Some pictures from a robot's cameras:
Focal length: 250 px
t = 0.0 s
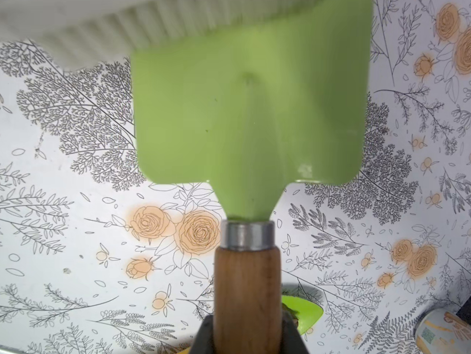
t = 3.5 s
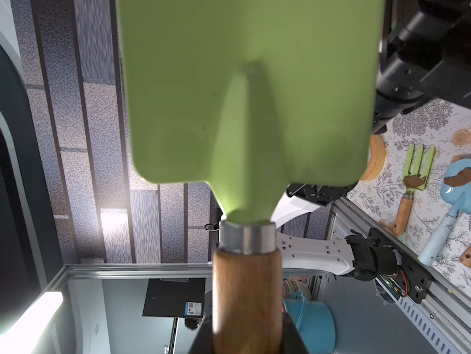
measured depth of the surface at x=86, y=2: 24 inches
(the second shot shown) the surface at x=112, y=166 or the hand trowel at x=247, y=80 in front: the hand trowel at x=247, y=80
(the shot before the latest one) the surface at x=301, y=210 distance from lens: 9 inches
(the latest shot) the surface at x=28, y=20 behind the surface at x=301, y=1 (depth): 21 inches
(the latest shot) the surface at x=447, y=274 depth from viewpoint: 17 inches
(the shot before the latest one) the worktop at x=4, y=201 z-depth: 7 inches
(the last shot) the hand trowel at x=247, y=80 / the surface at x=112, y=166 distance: 30 inches
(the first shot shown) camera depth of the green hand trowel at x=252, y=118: 3 inches
